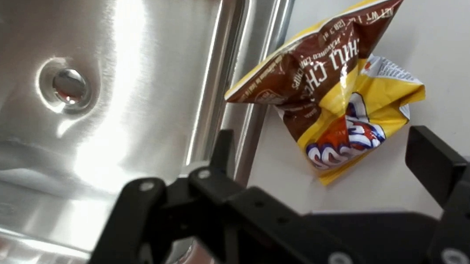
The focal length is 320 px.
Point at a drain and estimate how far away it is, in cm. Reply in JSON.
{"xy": [69, 84], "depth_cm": 38.8}
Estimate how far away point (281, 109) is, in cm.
22.8
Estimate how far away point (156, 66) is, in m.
0.37
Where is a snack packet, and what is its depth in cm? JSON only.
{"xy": [340, 92], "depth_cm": 18.3}
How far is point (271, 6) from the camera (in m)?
0.24
